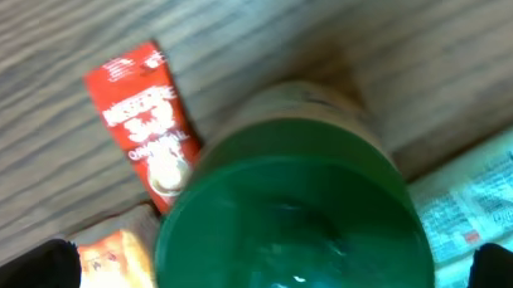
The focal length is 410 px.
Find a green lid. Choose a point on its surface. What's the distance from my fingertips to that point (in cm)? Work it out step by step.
Where the fingertips would meet: at (276, 263), depth ≈ 9.5 cm
Green lid: at (294, 258), depth ≈ 8.7 cm
Ahead = object depth - fingertip depth = 8.7 - 9.5 = -0.8 cm
Right of the fingertips ≈ 0.4 cm
Down from the fingertips ≈ -0.4 cm
Distance = √(ahead² + right² + down²) = √((-0.8)² + 0.4² + (-0.4)²) = 1.0 cm
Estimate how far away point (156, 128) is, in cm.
17.2
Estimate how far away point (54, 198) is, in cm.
18.9
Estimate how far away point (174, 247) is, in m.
0.093
